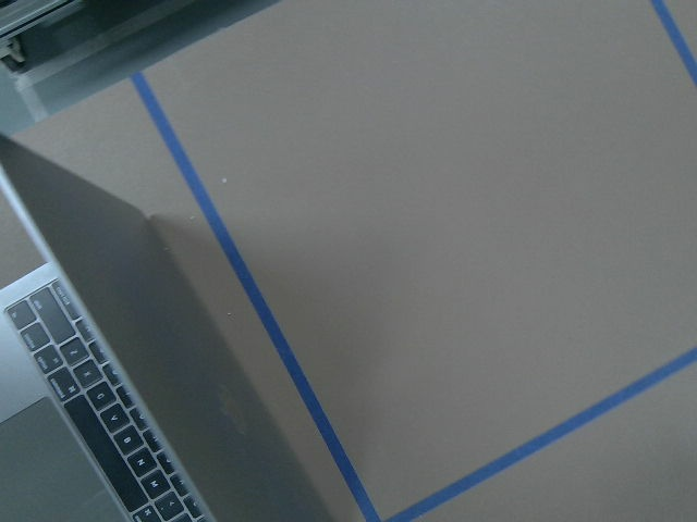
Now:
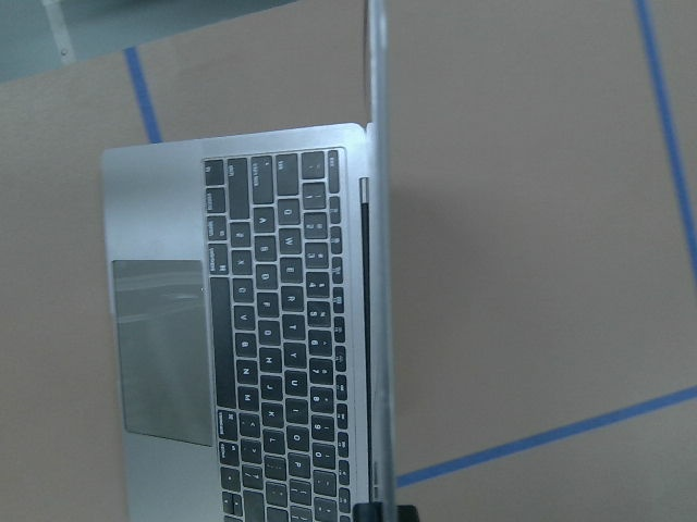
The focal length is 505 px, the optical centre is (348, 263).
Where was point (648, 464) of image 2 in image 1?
out of view
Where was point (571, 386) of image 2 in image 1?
out of view
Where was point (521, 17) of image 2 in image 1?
out of view
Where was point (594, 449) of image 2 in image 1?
out of view
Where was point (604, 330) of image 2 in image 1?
out of view
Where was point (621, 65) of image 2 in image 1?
out of view
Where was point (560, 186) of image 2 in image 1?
out of view
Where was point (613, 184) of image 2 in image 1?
out of view
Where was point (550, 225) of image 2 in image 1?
out of view
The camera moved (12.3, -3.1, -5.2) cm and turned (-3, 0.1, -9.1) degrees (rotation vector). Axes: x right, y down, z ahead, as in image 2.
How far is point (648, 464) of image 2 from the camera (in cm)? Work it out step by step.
In image 1: out of view, so can't triangulate
Depth ≈ 43.3 cm
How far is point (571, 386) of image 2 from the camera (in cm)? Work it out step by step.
In image 1: out of view, so can't triangulate
Depth ≈ 42.8 cm
